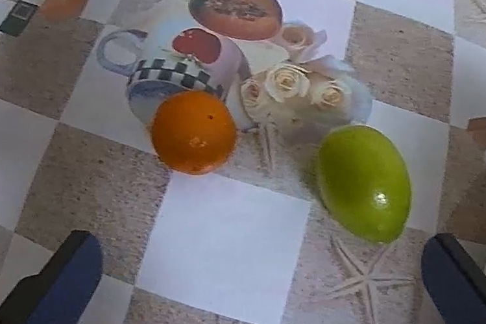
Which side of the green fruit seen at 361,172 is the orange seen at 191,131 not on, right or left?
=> Right.
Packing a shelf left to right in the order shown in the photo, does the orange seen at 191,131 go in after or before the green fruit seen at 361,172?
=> Before.
